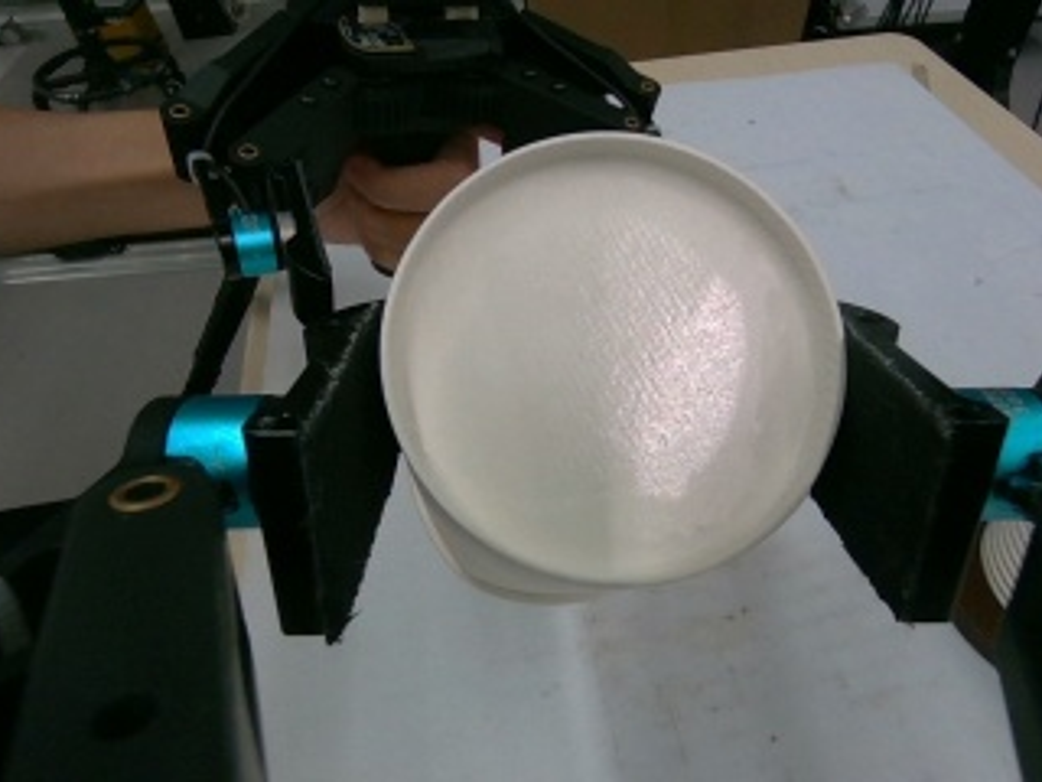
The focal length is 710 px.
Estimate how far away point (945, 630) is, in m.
0.278
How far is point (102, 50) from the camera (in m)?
1.992
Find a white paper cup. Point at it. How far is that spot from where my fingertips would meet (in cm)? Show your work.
Where the fingertips would meet: pixel (592, 431), depth: about 11.2 cm
White paper cup: pixel (617, 333), depth: about 9.9 cm
Forward = object depth - fingertip depth = 9.9 - 11.2 = -1.3 cm
Right of the fingertips: about 0.2 cm
Down from the fingertips: about -1.4 cm
Straight-line distance = sqrt(forward^2 + right^2 + down^2) = sqrt((-1.3)^2 + 0.2^2 + (-1.4)^2) = 1.9 cm
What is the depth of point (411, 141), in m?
0.241
